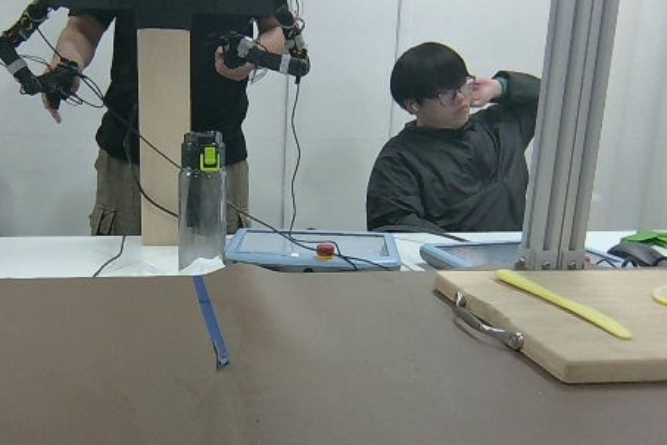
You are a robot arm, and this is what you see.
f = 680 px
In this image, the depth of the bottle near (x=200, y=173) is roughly 93.8 centimetres.
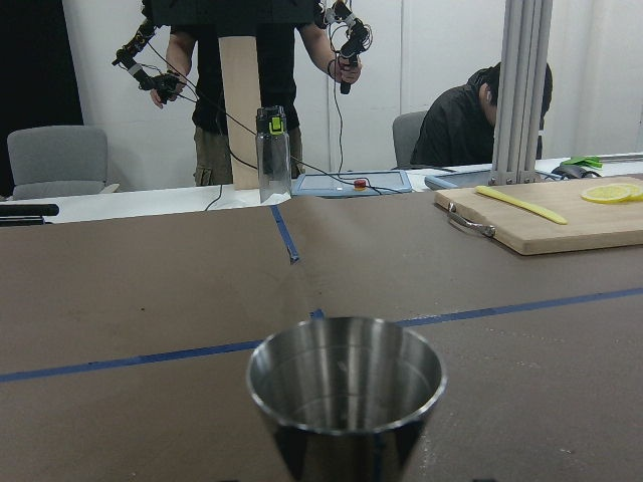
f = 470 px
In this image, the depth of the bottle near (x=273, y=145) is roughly 93.6 centimetres.
